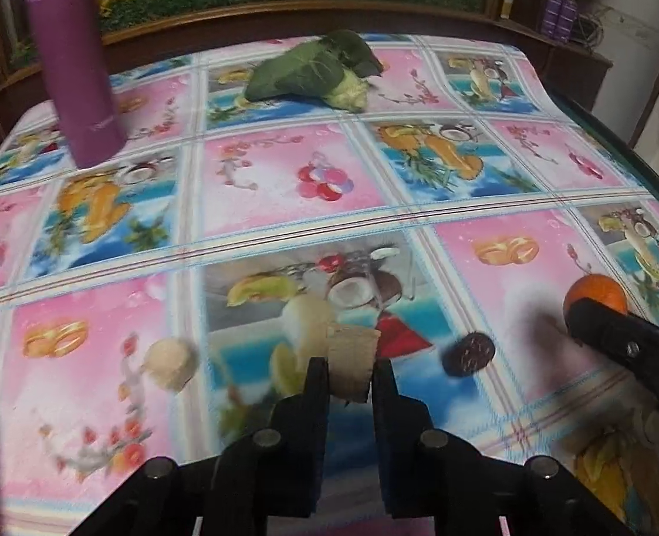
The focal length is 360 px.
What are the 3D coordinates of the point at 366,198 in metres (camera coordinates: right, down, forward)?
(0.025, -0.047, 0.242)

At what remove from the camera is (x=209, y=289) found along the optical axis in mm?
191

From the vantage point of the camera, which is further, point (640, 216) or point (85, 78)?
point (640, 216)

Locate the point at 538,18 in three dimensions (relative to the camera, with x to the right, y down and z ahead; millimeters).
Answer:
(790, -980, 980)

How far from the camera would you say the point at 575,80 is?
3.496ft

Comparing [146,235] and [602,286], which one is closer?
[602,286]

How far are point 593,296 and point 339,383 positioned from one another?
11.7 cm

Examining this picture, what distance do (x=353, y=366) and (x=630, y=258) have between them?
261 millimetres

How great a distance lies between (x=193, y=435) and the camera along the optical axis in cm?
14.0

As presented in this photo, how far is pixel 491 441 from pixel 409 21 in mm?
1243

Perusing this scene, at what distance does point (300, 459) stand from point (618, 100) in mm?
1762

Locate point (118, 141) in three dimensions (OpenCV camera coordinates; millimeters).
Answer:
(-200, -119, 285)

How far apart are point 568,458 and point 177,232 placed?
257mm

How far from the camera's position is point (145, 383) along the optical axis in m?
0.154

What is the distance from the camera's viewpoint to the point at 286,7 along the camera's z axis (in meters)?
0.884

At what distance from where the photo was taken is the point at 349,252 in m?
0.209

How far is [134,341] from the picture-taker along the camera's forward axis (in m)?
0.168

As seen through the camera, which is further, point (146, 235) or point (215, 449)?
point (146, 235)

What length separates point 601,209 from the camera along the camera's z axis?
255 mm

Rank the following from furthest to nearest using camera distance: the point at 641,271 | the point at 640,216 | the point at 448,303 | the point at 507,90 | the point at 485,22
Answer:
the point at 485,22 > the point at 507,90 > the point at 640,216 > the point at 641,271 > the point at 448,303

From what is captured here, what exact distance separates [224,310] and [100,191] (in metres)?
0.173

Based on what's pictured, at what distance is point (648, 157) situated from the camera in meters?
0.796

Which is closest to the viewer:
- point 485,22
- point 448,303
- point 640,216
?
point 448,303
